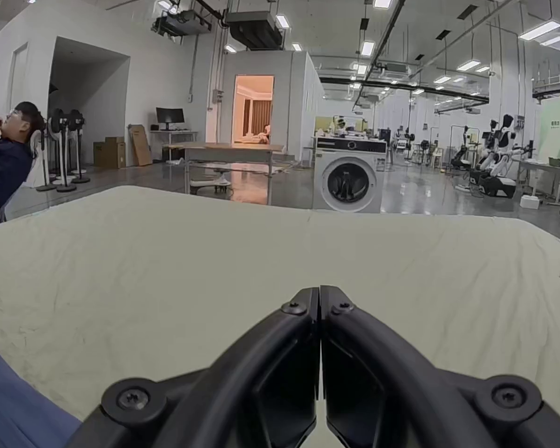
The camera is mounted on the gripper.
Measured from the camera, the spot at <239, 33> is 505.7 cm away.
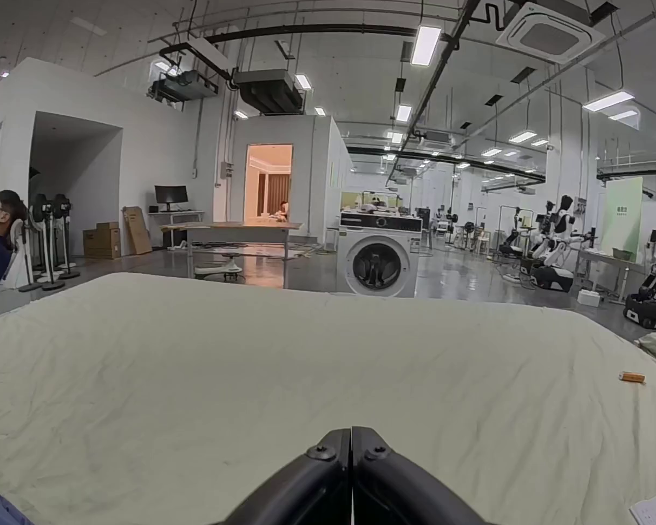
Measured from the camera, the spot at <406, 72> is 753.4 cm away.
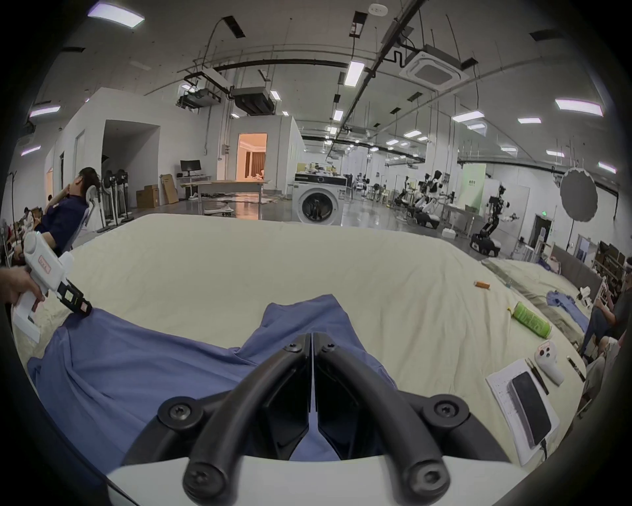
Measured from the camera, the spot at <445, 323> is 32.9 cm away.
